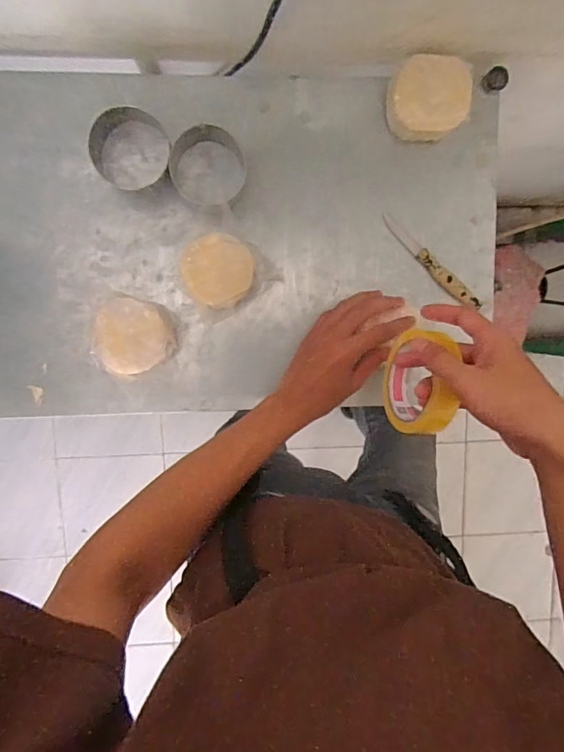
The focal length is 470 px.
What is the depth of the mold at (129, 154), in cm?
51.6
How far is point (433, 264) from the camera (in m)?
0.556
